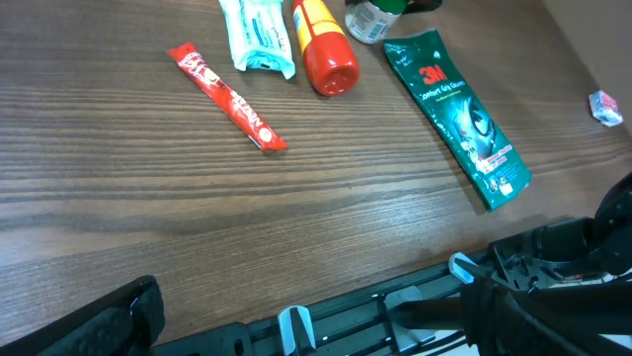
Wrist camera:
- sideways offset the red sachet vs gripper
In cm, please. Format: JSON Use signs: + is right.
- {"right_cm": -8.8}
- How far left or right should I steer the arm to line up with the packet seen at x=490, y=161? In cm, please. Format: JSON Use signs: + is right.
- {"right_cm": 24.8}
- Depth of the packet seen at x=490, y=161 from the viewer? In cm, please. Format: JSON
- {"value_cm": 45.6}
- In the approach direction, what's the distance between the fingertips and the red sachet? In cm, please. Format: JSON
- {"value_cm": 25.9}
